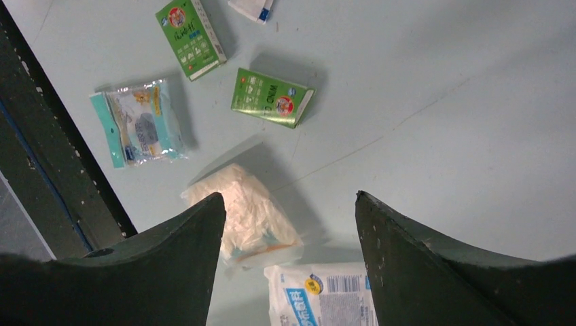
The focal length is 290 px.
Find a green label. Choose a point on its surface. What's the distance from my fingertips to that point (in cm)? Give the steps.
Where the fingertips would meet: at (289, 197), depth ≈ 14.9 cm
Green label: at (270, 98), depth ≈ 23.1 cm
Forward = object depth - fingertip depth = 23.1 - 14.9 = 8.2 cm
Right of the fingertips ≈ -1.5 cm
Down from the fingertips ≈ -6.9 cm
Straight-line distance = √(forward² + right² + down²) = √(8.2² + (-1.5)² + (-6.9)²) = 10.8 cm
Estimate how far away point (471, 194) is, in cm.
23.1
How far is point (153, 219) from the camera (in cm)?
31.9
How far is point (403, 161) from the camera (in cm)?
23.8
